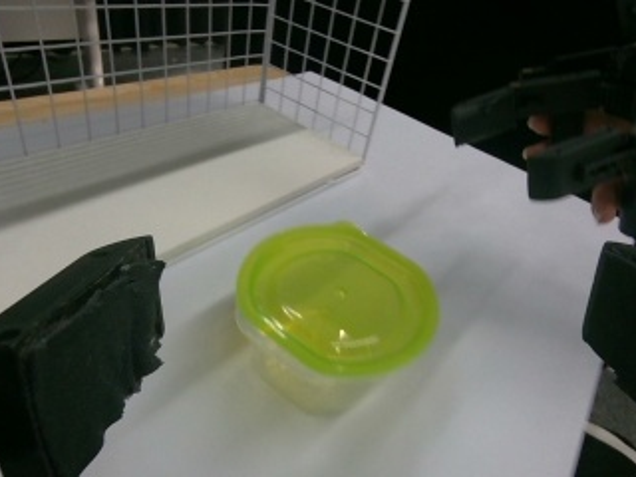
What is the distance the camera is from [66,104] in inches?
17.50

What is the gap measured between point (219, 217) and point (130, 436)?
166 millimetres

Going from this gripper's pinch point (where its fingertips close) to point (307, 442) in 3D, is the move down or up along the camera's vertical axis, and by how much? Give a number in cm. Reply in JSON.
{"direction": "down", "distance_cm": 9.8}

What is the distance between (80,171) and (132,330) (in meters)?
0.31

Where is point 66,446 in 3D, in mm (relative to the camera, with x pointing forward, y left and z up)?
(63, 36, -30)

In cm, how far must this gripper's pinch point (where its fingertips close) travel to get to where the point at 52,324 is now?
7.3

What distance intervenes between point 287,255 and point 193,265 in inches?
3.78

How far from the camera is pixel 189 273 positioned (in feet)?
0.98

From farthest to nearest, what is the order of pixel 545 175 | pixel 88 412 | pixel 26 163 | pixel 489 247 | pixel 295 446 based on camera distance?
1. pixel 489 247
2. pixel 26 163
3. pixel 295 446
4. pixel 545 175
5. pixel 88 412

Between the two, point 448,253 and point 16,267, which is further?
point 448,253

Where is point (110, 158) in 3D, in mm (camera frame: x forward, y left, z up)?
(362, 172, 67)

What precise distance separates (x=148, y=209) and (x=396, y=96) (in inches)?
23.27

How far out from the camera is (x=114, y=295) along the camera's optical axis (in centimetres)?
7.2

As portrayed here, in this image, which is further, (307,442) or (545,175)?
(307,442)

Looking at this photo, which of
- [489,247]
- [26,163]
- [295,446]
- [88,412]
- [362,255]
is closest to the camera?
[88,412]

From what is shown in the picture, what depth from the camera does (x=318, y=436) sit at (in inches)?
8.91

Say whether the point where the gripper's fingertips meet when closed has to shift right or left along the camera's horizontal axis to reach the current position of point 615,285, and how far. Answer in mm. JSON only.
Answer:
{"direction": "right", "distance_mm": 43}

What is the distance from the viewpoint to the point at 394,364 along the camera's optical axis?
195 millimetres

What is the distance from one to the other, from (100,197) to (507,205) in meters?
0.40

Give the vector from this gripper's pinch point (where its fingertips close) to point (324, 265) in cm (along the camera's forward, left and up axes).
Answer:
(13.2, 0.9, -0.8)

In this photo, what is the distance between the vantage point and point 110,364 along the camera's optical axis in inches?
2.84

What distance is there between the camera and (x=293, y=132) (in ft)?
1.54

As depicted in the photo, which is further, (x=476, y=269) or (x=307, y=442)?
(x=476, y=269)

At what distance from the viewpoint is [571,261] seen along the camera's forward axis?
0.41 meters

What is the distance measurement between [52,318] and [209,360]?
19.9cm

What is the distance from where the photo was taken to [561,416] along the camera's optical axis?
26.3 centimetres

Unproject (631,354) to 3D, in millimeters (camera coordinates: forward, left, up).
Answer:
(76, -57, -21)
